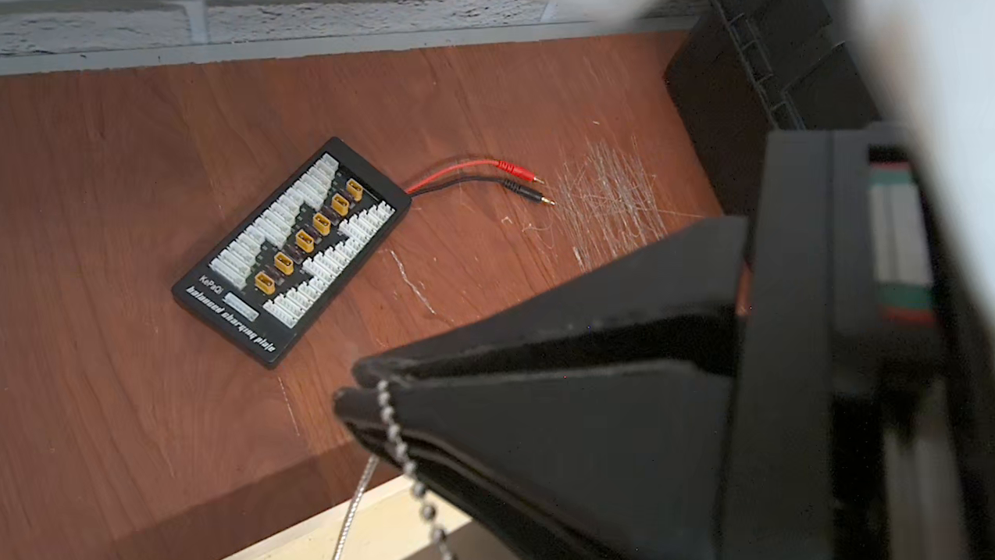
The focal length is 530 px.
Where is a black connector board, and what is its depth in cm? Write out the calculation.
Pixel: (269, 279)
Opposite edges: (220, 331), (367, 161)
Size in pixels = √((367 - 220)² + (331 - 161)²) = 225 px
True size ≈ 14.1 cm
Distance from the camera = focal length × true size / size in pixels = 530 × 14.1 / 225 = 33.2 cm
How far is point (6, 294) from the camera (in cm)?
28.3
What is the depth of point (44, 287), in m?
0.291
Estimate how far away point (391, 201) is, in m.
0.371
